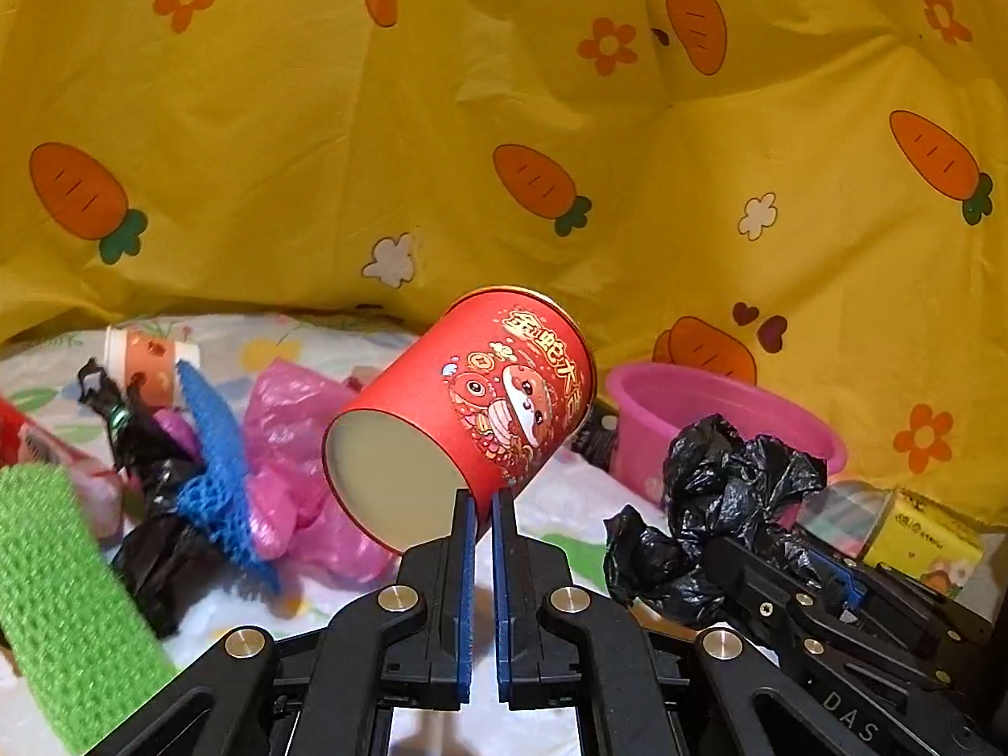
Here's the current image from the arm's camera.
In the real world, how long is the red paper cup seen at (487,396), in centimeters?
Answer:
It measures roughly 9.9 cm.
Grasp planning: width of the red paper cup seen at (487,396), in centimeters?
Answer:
Probably around 5.2 cm.
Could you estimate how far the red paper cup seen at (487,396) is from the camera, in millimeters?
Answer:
135 mm.
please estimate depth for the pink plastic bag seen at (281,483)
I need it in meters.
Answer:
Somewhere near 0.207 m.
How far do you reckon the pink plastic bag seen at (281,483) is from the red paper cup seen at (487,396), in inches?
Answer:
That's roughly 4.9 in.
